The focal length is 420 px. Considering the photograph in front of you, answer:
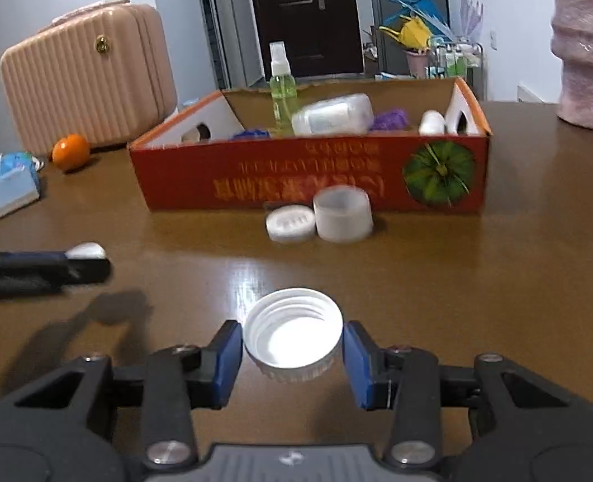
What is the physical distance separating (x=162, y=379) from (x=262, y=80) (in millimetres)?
5041

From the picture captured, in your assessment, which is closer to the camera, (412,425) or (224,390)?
(412,425)

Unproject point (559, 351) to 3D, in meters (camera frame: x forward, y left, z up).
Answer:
(0.195, -0.148, -0.063)

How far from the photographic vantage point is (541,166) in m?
0.389

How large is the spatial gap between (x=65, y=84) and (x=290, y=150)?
1.620ft

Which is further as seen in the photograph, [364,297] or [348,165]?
[348,165]

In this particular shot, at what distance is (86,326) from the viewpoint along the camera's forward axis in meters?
0.272

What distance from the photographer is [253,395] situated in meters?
0.209

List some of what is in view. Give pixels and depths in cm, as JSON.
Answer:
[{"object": "translucent jar", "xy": [343, 214], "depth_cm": 31.1}, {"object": "flat white lid", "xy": [290, 223], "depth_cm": 33.7}, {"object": "tissue pack", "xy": [4, 187], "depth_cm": 47.8}, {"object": "red cardboard box", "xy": [314, 176], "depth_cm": 34.4}, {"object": "pink suitcase", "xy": [85, 75], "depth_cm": 57.4}]

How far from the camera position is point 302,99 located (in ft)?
1.717

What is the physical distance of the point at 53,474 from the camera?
0.049 m

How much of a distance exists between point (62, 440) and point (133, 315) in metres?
0.235

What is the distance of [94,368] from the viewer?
8.6cm

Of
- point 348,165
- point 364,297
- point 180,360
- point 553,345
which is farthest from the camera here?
point 348,165

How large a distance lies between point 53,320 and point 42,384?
0.244 meters

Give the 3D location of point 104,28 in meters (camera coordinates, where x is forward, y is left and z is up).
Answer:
(0.530, 0.295, 0.324)

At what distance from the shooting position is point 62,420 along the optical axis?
6.3 cm

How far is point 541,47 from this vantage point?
1.068 meters
